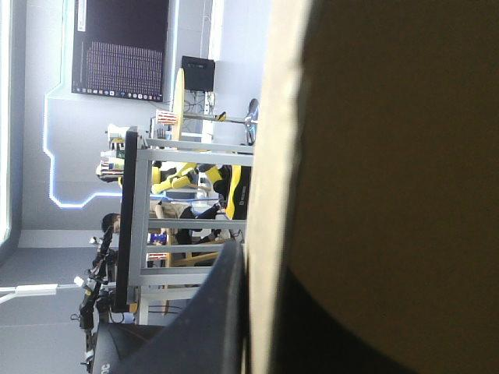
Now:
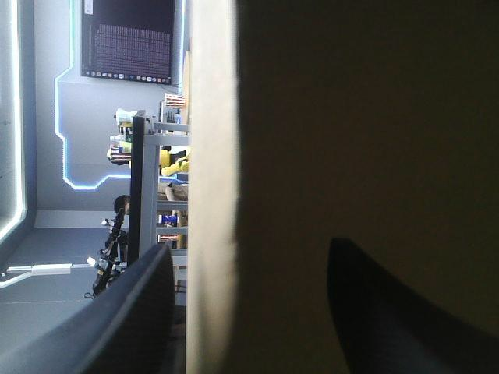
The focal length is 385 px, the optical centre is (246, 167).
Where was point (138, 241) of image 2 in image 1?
[128, 260]
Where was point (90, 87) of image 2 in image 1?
[80, 104]
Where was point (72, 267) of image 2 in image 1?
[58, 288]
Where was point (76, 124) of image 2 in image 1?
[64, 141]
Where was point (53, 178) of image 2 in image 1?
[39, 196]
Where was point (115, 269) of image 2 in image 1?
[103, 289]
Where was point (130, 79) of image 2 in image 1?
[121, 96]
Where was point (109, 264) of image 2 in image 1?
[97, 284]
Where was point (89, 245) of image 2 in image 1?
[75, 264]
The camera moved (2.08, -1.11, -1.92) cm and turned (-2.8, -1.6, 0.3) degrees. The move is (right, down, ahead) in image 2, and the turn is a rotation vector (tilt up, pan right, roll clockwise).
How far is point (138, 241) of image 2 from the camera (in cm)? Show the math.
Same point in image 1: (128, 260)
Lens distortion: small
With the camera's turn undone = (128, 260) rotated by (2.8, 1.6, -0.3) degrees = (141, 240)
Disparity in x = 141 - 138 = 3 px, too small to triangulate
Estimated depth ~ 170.1 cm
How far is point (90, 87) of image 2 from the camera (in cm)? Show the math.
Same point in image 1: (80, 104)
Lens distortion: small
With the camera's turn undone = (80, 104) rotated by (2.8, 1.6, -0.3) degrees = (91, 86)
Disparity in x = 91 - 90 = 1 px, too small to triangulate
Estimated depth ~ 549.6 cm
